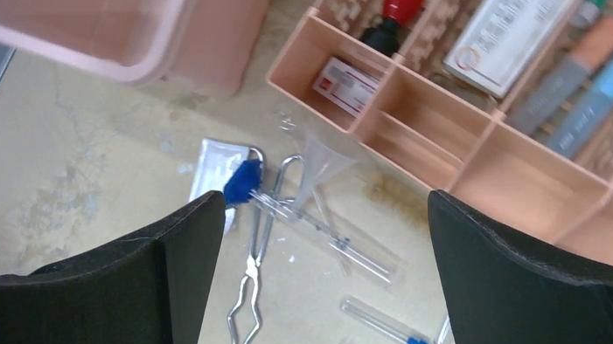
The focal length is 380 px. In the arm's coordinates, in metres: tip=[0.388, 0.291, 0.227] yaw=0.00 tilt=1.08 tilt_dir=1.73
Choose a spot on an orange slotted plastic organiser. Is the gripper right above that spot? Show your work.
Orange slotted plastic organiser: at (596, 202)
Where the gripper would land: (392, 211)
Gap right in the image ~ 0.136 m
Gap up in the image ~ 0.002 m
Image right, in the arm's axes = (cos(yaw), sin(yaw)) = (cos(0.00), sin(0.00)) = (1.000, 0.000)
Image up, in the arm's axes = (-sin(yaw), cos(yaw)) = (0.000, 1.000)
Move = gap right * image right + gap up * image up = 0.136 * (1.000, 0.000) + 0.002 * (0.000, 1.000) = (0.136, 0.002) m
New position = tip + move = (0.388, 0.291) + (0.136, 0.002) = (0.524, 0.293) m
Length of the move = sqrt(0.136**2 + 0.002**2) = 0.136 m
Lined up (within 0.02 m)? 0.136 >= 0.02, so no
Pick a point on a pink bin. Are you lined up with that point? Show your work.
Pink bin: at (141, 12)
Where the gripper would land: (392, 211)
Gap right in the image ~ -0.288 m
Gap up in the image ~ 0.236 m
Image right, in the arm's axes = (cos(yaw), sin(yaw)) = (cos(0.00), sin(0.00)) = (1.000, 0.000)
Image up, in the arm's axes = (-sin(yaw), cos(yaw)) = (0.000, 1.000)
Move = gap right * image right + gap up * image up = -0.288 * (1.000, 0.000) + 0.236 * (0.000, 1.000) = (-0.288, 0.236) m
New position = tip + move = (0.388, 0.291) + (-0.288, 0.236) = (0.100, 0.527) m
Length of the move = sqrt((-0.288)**2 + 0.236**2) = 0.372 m
Lined up (within 0.02 m)? 0.372 >= 0.02, so no
